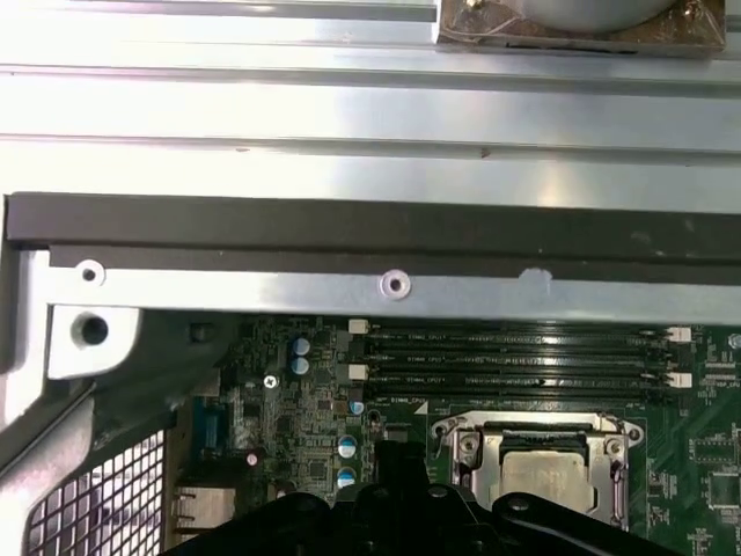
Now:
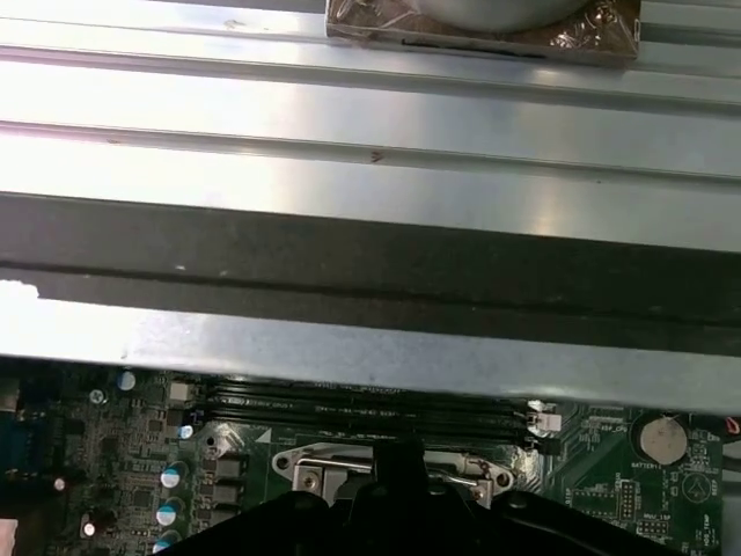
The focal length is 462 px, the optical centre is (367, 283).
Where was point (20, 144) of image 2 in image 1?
[162, 156]
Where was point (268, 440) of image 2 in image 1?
[425, 412]
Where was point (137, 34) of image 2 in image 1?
[261, 48]
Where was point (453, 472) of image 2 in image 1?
[589, 430]
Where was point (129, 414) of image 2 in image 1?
[299, 396]
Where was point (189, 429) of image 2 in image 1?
[360, 405]
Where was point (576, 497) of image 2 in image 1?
[698, 447]
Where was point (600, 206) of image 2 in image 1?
[693, 187]
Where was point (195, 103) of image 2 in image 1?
[320, 110]
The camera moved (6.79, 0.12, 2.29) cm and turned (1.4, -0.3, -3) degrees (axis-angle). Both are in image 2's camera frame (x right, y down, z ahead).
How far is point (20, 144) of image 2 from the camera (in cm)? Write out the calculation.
In image 1: (162, 156)
Lens distortion: small
With the camera's turn undone = (162, 156) rotated by (-1.4, 0.3, 3) degrees = (173, 158)
Disparity in x = 173 - 20 = 153 px
Pixels from centre = 173 - 367 = -194 px
Depth = (focal length * move right - pixels from centre * move ahead) / disparity = (462 * 6.79 - (-194) * 2.29) / 153 = (3136.98 - (-444.26)) / 153 = 3581.24 / 153 = 23.4 cm
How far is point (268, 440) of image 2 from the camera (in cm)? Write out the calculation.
In image 1: (425, 412)
Lens distortion: small
With the camera's turn undone = (425, 412) rotated by (-1.4, 0.3, 3) degrees = (421, 427)
Disparity in x = 421 - 268 = 153 px
Pixels from centre = 421 - 367 = 54 px
Depth = (focal length * move right - pixels from centre * move ahead) / disparity = (462 * 6.79 - 54 * 2.29) / 153 = (3136.98 - 123.66) / 153 = 3013.32 / 153 = 19.7 cm
